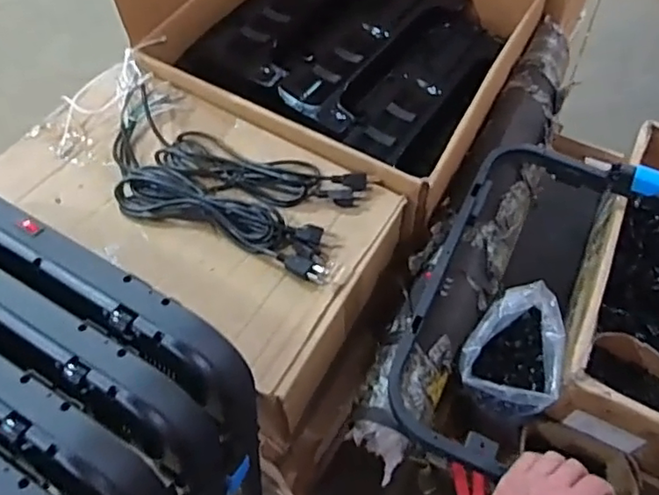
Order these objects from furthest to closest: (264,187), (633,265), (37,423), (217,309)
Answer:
(633,265)
(264,187)
(217,309)
(37,423)

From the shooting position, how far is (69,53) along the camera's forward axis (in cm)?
234.2

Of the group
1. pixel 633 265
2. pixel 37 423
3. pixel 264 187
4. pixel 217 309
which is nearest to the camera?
pixel 37 423

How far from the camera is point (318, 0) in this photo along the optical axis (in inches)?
45.93

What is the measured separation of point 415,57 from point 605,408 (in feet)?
2.244

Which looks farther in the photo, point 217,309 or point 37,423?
point 217,309

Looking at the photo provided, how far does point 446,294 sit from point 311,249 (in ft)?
0.636

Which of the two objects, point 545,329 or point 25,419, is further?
point 545,329

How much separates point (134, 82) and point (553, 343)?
74.1 cm

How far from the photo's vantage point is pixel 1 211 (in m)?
0.677

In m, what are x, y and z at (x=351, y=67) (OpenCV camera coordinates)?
(0.042, -0.330, 1.038)

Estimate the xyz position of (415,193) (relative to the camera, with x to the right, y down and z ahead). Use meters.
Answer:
(0.125, -0.079, 0.826)

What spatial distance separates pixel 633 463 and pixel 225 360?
61.7 centimetres

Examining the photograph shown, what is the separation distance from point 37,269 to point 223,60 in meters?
0.498

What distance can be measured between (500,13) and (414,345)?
29.66 inches

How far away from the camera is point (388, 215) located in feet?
2.693

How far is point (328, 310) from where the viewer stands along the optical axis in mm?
747

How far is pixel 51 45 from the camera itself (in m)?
2.376

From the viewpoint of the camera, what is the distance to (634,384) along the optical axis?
2.866ft

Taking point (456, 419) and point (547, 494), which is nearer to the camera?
point (547, 494)

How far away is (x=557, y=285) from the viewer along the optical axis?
1072 millimetres

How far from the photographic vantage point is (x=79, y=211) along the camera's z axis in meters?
0.847

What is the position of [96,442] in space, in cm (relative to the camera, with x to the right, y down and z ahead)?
(-20.9, 17.6, 57.0)
